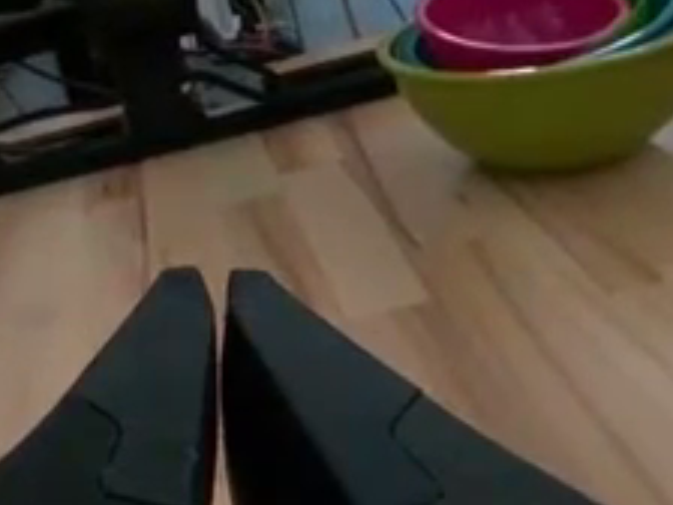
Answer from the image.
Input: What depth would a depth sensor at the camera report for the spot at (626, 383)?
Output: About 41.2 cm
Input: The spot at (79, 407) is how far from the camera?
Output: About 7.1 cm
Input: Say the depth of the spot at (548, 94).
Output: About 53.6 cm
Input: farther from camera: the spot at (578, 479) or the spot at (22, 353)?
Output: The spot at (22, 353)
